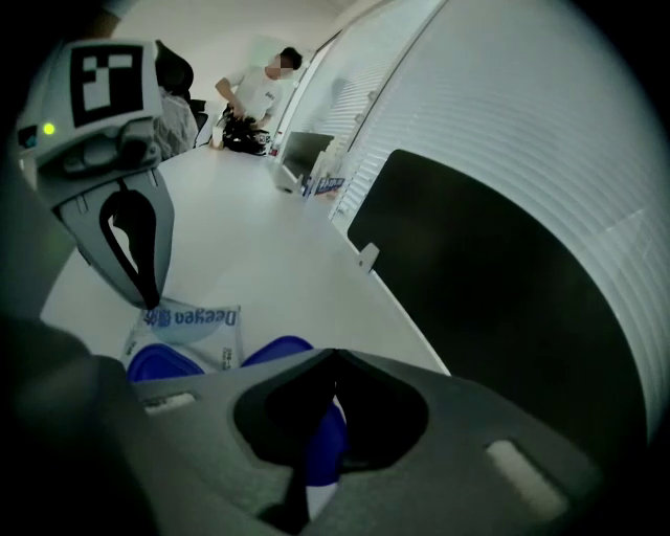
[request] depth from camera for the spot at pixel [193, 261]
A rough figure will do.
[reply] around 169 mm
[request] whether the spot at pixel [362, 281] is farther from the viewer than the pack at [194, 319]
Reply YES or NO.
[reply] YES
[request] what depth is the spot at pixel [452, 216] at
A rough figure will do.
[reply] around 201 mm
